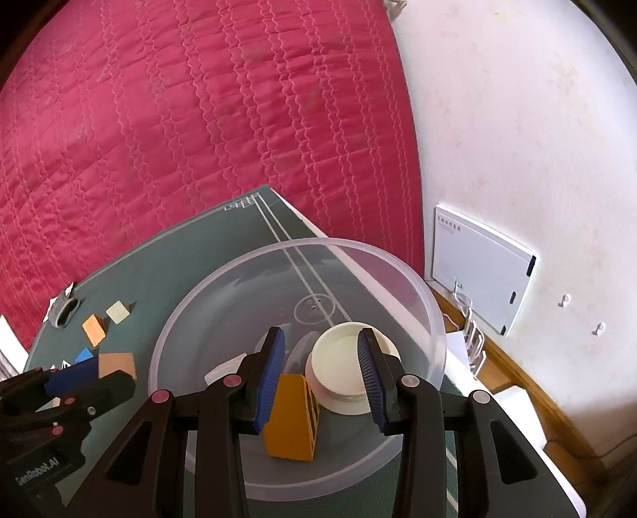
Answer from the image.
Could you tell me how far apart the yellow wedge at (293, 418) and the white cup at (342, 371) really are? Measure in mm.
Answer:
41 millimetres
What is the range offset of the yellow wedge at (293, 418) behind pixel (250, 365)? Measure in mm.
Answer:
28 millimetres
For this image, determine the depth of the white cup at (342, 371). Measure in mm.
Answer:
137 millimetres
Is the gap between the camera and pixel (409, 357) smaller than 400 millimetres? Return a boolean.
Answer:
true
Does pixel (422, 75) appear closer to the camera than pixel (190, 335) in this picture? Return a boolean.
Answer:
false
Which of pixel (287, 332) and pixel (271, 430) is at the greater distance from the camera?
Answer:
pixel (287, 332)
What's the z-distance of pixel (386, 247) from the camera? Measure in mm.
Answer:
816 millimetres
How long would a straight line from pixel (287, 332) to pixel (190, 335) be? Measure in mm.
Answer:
94 millimetres
